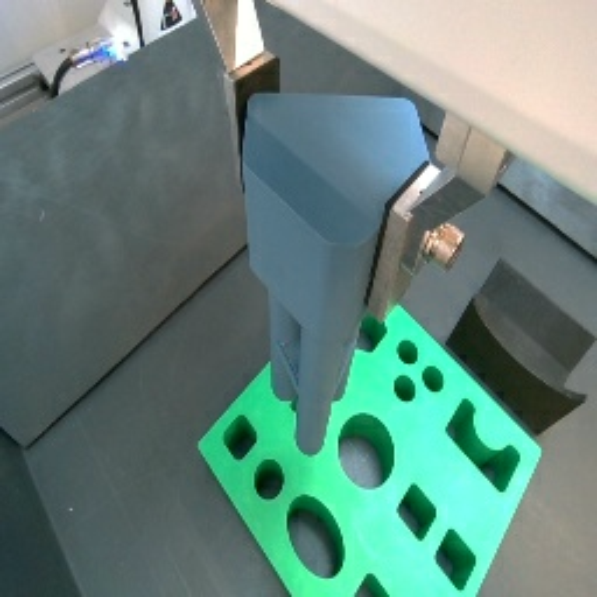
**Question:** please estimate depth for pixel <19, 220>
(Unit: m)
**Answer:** Approx. 0.319 meters

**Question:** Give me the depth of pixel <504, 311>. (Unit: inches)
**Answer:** Approx. 17.3 inches

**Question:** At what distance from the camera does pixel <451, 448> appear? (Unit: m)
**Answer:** Approx. 0.336 meters

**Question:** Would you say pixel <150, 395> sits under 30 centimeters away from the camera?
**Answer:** No

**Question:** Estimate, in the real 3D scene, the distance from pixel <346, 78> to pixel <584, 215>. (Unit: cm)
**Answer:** Approx. 37.4 centimeters

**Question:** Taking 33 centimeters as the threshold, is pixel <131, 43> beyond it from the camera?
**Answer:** Yes

